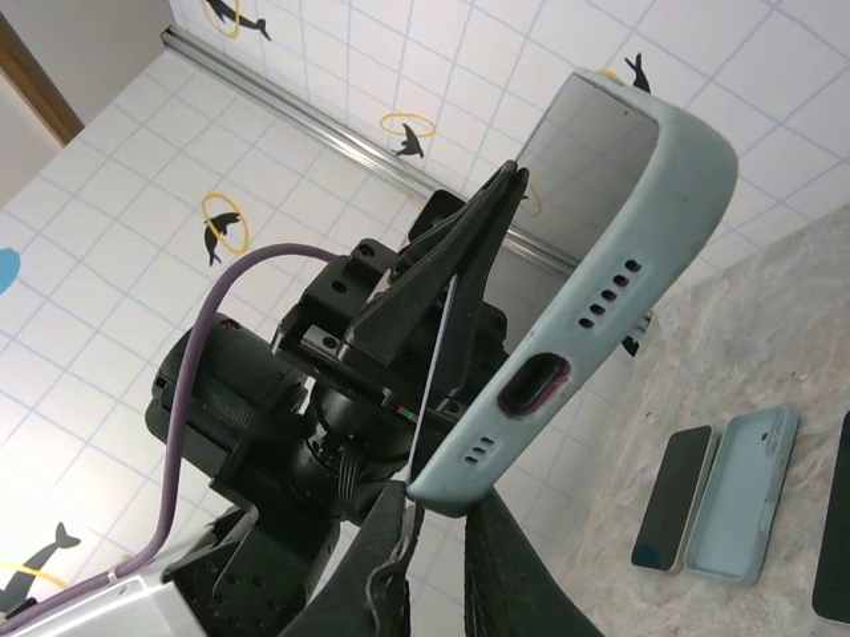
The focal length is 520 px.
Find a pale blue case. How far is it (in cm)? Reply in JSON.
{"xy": [674, 209], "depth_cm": 5.8}
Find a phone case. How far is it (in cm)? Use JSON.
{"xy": [727, 547], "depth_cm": 40.8}
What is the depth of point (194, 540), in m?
0.288
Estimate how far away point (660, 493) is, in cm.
52.0
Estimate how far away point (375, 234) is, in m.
0.865
